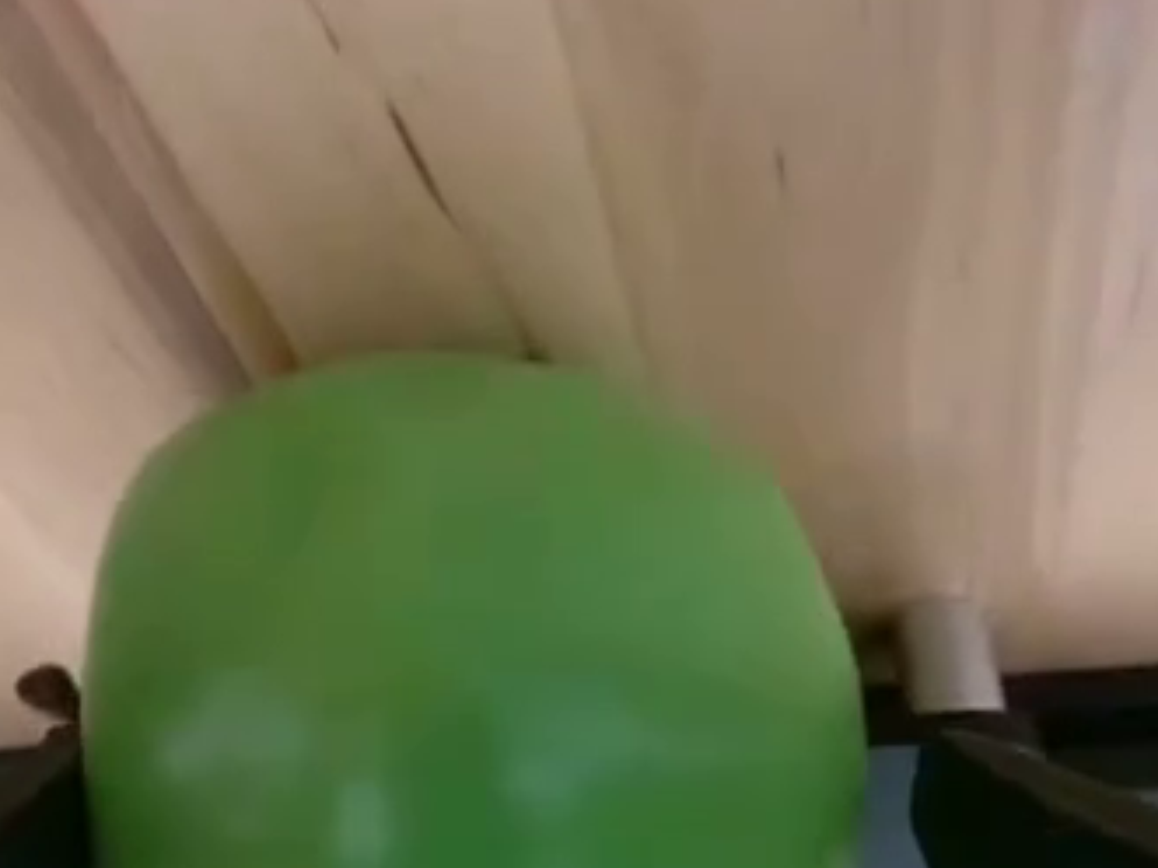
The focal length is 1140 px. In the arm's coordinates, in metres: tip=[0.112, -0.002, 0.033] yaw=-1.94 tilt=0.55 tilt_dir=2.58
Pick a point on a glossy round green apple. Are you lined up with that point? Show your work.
Glossy round green apple: at (470, 754)
Where the gripper would land: (531, 768)
Offset right in the picture: about -0.005 m
Offset up in the picture: about 0.019 m
Picture right, in the arm's axes = (cos(yaw), sin(yaw)) = (cos(-1.94), sin(-1.94)) = (-0.361, -0.933)
Picture up, in the arm's axes = (-sin(yaw), cos(yaw)) = (0.933, -0.361)
Move = offset right * picture right + offset up * picture up = -0.005 * (-0.361, -0.933) + 0.019 * (0.933, -0.361) = (0.020, -0.002) m
Target = tip + move = (0.112, -0.002) + (0.020, -0.002) = (0.132, -0.004) m
Distance to move = sqrt(0.020^2 + (-0.002)^2) = 0.02010 m
Lined up (within 0.02 m)? 0.02010 >= 0.02, so no
